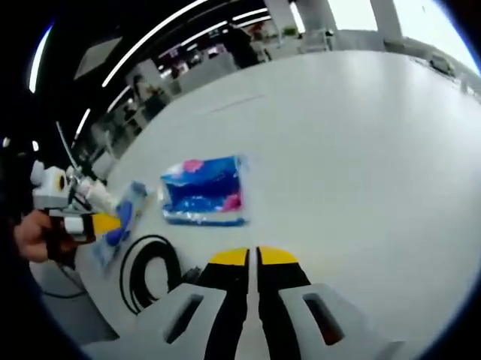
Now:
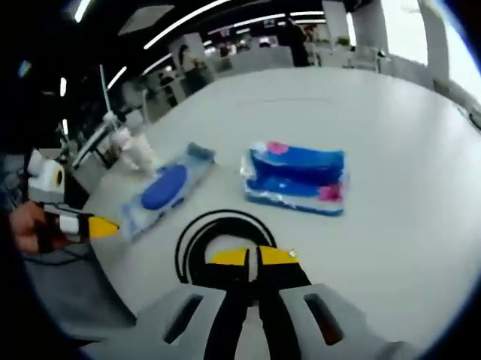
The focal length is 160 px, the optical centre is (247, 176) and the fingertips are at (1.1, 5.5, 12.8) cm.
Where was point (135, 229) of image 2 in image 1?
[104, 265]
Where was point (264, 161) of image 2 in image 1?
[174, 184]
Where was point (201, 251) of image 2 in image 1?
[141, 277]
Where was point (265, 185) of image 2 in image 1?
[177, 207]
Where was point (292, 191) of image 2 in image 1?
[199, 207]
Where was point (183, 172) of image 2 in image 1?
[129, 207]
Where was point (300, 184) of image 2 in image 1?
[208, 198]
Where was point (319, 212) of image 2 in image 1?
[223, 224]
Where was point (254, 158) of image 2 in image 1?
[167, 183]
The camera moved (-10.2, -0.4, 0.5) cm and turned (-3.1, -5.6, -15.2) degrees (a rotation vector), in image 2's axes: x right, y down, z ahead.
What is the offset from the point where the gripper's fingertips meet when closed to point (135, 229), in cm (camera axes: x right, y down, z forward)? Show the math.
Same point in image 1: (104, 265)
Lens distortion: too large to triangulate
Depth by eye ≈ 19.7 cm
Right of the camera ≈ -17.7 cm
Down from the camera ≈ 8.5 cm
Offset = (right, down, depth) - fingertips = (-17.7, 8.5, 19.7) - (1.1, 5.5, 12.8) = (-18.8, 3.0, 6.9) cm
If I closed now, would that point be between the fingertips? no
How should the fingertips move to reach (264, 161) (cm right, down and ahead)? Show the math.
Same point in image 1: (174, 184)
Lens distortion: too large to triangulate
Depth by eye ≈ 20.5 cm
Right of the camera = (x - centre x) · depth / focal length = (264 - 247) · 20.5 / 160 = 2.2 cm
Down from the camera = (y - centre y) · depth / focal length = (161 - 176) · 20.5 / 160 = -1.9 cm
Offset = (right, down, depth) - fingertips = (2.2, -1.9, 20.5) - (1.1, 5.5, 12.8) = (1.1, -7.4, 7.7) cm
If I closed now, would that point be between the fingertips? no
